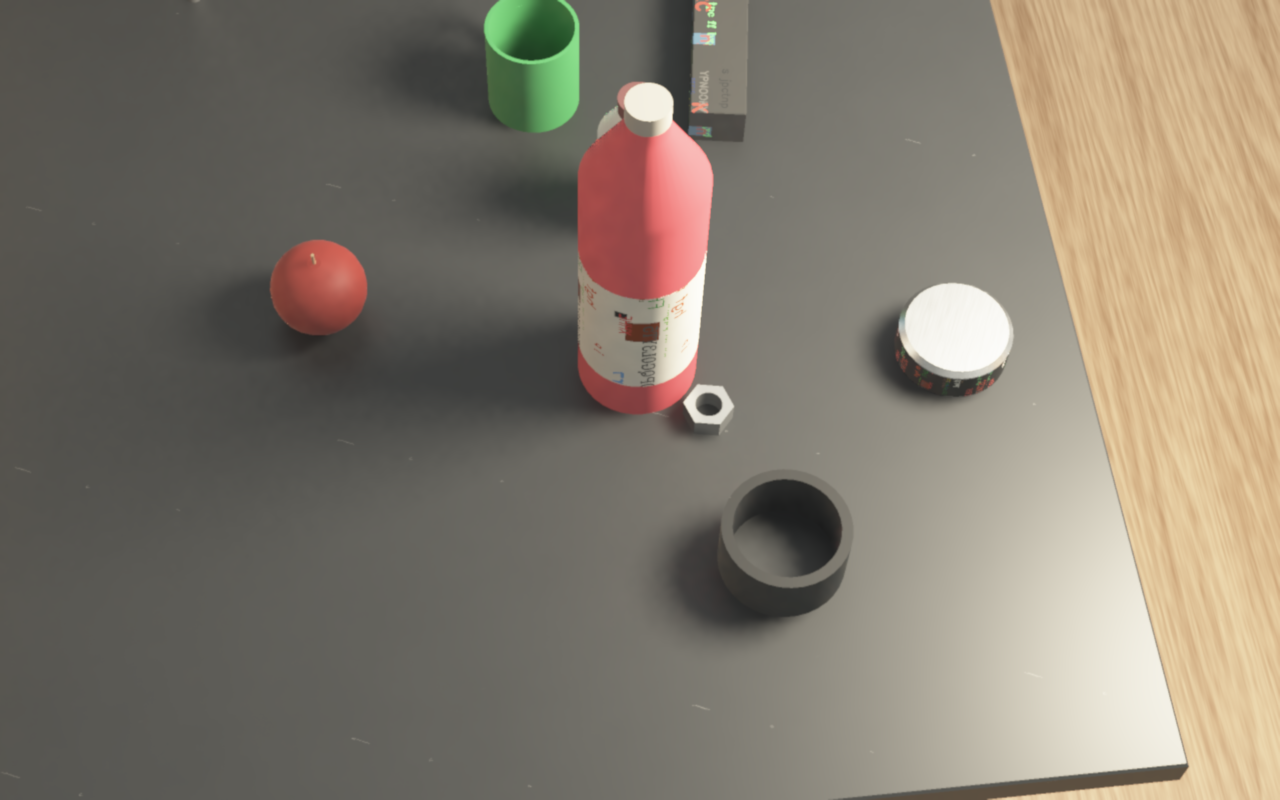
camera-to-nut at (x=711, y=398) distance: 5.0 ft.
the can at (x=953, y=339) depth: 5.0 ft.
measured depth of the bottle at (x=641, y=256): 4.4 ft.
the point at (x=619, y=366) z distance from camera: 4.8 ft.
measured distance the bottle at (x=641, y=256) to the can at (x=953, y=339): 1.0 ft.
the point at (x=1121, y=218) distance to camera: 8.5 ft.
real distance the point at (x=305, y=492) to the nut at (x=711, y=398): 1.0 ft.
